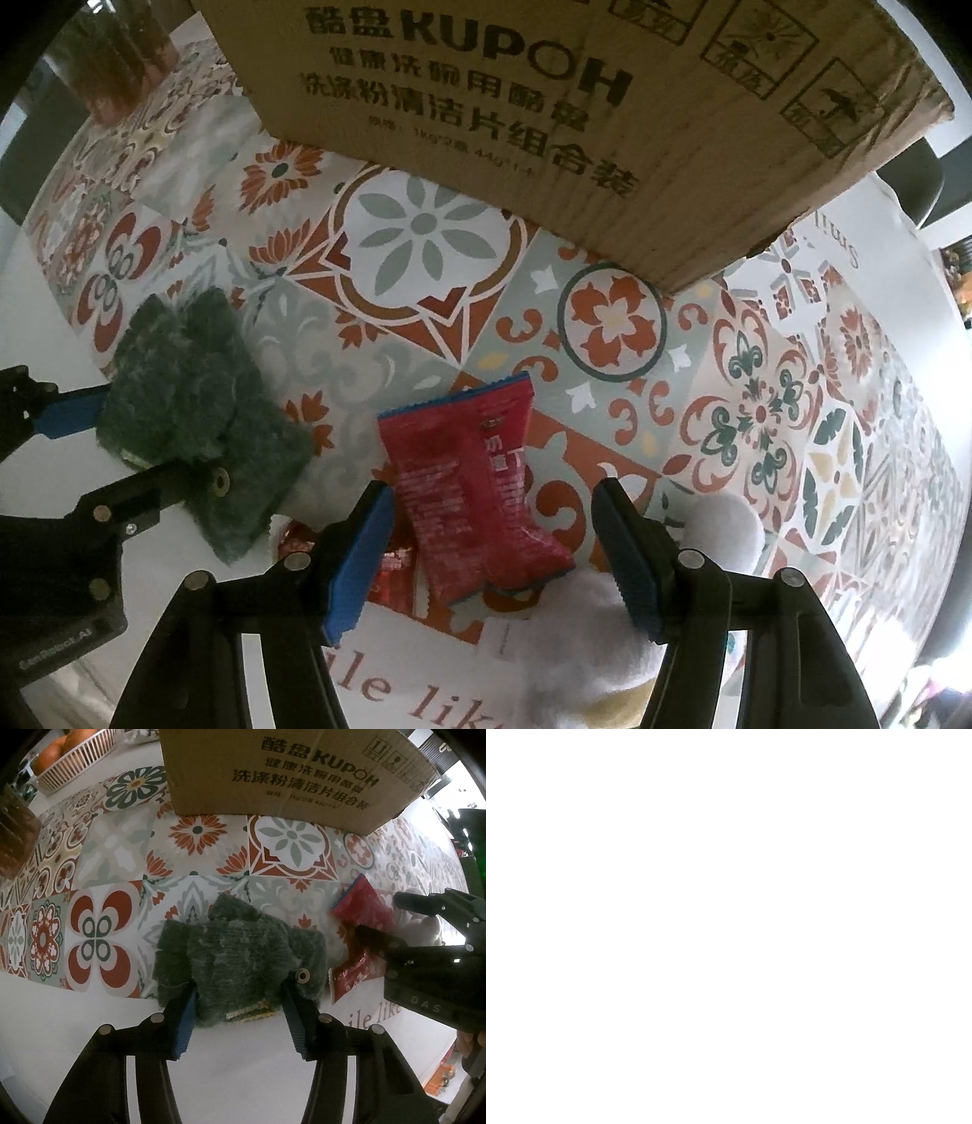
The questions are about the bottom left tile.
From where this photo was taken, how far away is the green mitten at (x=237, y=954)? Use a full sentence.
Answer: The photo places the green mitten at (x=237, y=954) at a depth of 0.115 metres.
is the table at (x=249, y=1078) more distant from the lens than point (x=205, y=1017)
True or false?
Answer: true
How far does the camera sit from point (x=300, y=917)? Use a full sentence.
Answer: Relative to the camera, point (x=300, y=917) sits at a depth of 0.154 metres.
